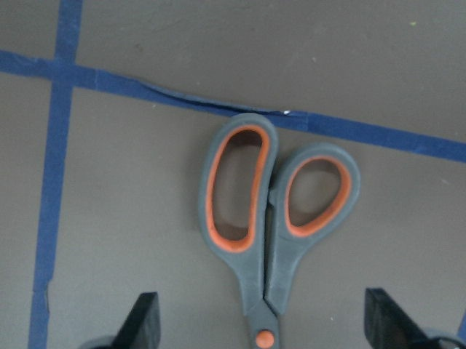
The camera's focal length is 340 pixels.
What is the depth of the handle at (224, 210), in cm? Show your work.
True span ≈ 3.4 cm
Opposite edges: (198, 208), (264, 215)
Apparent span = √((264 - 198)² + (215 - 208)²) = 66 px
Depth = focal length × true span / apparent span = 340 × 3.4 / 66 = 17.5 cm
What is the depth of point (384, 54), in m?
0.163
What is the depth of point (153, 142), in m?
0.167
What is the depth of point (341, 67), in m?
0.163
